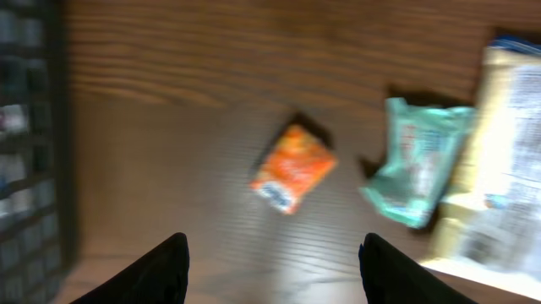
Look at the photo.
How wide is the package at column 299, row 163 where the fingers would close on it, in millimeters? ~49 millimeters
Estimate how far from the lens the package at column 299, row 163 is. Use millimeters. ~249 millimeters
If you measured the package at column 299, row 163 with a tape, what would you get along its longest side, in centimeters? ~7.2 centimeters
